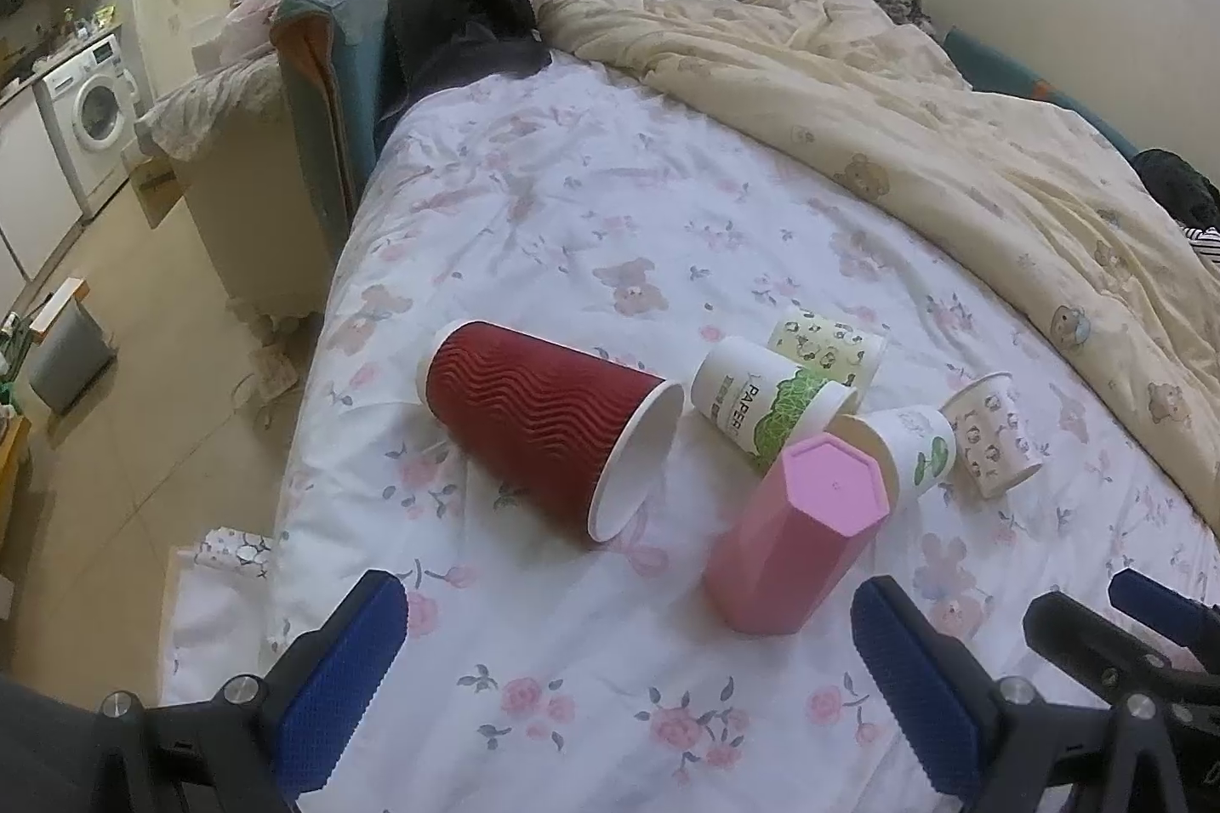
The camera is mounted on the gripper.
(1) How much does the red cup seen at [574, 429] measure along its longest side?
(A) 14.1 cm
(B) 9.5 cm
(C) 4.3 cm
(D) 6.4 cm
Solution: (A) 14.1 cm
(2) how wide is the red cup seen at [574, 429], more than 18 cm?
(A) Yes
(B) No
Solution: (B) No
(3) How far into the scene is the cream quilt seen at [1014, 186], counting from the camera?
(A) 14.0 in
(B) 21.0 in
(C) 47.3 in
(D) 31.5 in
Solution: (B) 21.0 in
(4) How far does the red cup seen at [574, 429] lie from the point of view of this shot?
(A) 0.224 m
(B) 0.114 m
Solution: (A) 0.224 m
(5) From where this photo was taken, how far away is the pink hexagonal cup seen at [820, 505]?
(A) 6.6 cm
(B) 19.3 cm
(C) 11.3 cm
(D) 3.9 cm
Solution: (B) 19.3 cm
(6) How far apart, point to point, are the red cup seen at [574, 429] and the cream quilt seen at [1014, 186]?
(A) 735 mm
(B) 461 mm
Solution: (A) 735 mm
